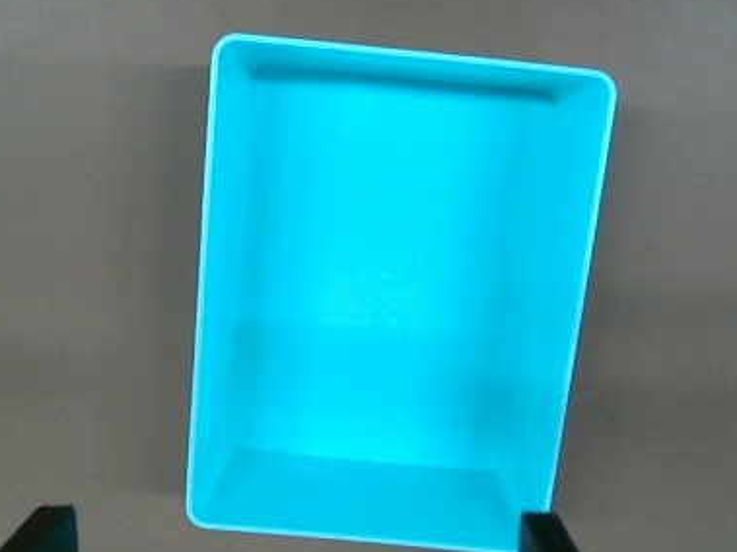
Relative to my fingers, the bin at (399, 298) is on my right.
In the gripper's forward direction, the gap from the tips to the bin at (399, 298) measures 40.2 cm.
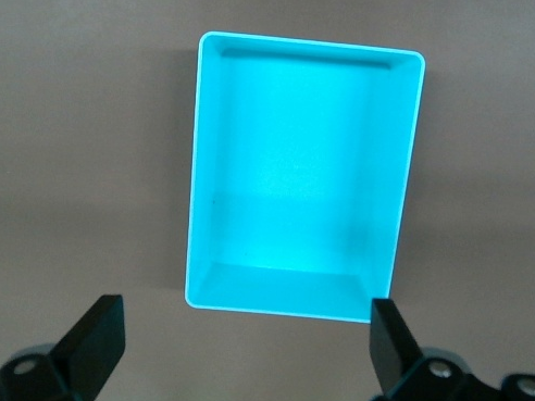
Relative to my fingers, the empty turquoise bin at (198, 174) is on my left.
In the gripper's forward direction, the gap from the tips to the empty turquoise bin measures 32.4 cm.
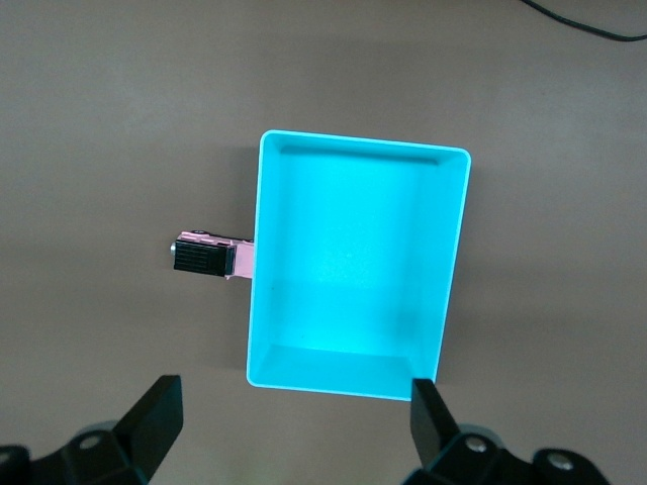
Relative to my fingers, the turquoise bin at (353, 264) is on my right.
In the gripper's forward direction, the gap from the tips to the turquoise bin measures 40.1 cm.
